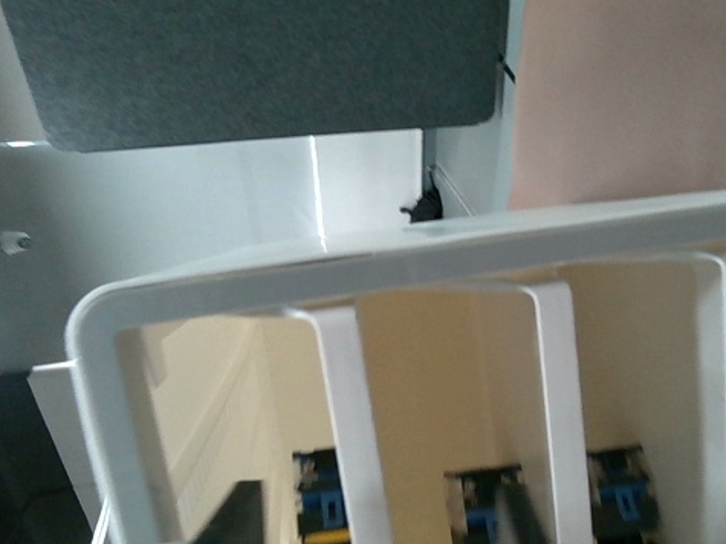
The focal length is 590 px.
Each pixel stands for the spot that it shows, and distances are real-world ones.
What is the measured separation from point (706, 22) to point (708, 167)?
8.0 cm

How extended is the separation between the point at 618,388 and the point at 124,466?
220 mm

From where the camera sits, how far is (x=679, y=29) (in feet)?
1.14

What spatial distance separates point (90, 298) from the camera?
0.530 ft

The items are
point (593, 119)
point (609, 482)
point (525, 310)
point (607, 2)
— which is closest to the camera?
point (525, 310)

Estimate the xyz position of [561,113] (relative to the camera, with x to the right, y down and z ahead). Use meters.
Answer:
(0.176, -0.139, 0.516)

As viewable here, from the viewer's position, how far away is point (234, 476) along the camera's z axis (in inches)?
11.31

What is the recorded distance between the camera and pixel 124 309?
162 mm

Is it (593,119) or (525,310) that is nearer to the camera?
(525,310)

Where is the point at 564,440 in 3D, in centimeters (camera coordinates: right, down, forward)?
(6.5, 5.5, 18.3)

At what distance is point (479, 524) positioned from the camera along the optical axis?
240 millimetres

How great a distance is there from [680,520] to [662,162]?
23.1cm

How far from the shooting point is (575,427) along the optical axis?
183 mm

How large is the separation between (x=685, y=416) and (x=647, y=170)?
0.718ft

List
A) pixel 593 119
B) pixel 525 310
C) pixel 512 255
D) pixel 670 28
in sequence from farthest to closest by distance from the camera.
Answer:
pixel 593 119 > pixel 670 28 > pixel 525 310 > pixel 512 255

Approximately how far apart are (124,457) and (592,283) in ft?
0.69

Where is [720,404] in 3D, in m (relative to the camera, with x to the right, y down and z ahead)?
(0.128, 0.047, 0.198)

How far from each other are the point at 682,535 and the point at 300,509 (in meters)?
0.17

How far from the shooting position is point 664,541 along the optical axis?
0.26 metres

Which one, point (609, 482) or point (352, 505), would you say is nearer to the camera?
point (352, 505)

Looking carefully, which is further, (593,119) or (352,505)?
(593,119)

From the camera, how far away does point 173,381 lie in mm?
210

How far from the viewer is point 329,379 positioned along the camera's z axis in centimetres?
16.9
